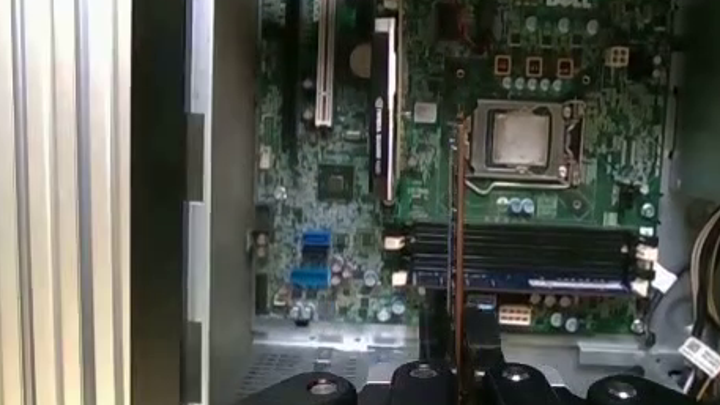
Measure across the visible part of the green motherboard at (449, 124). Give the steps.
True size ~ 24.4 cm
Edges: (259, 116), (664, 134)
Size in the image = sqrt((664 - 259)**2 + (134 - 116)**2) = 405 px
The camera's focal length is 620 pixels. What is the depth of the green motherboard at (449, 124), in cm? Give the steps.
Depth = focal length * true size / size in the image = 620 * 24.4 / 405 = 37.4 cm
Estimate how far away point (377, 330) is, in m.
0.40
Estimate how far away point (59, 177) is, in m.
0.39
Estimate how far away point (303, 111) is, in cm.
37.0
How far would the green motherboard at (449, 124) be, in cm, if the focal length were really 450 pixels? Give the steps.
Depth = focal length * true size / size in the image = 450 * 24.4 / 405 = 27.1 cm
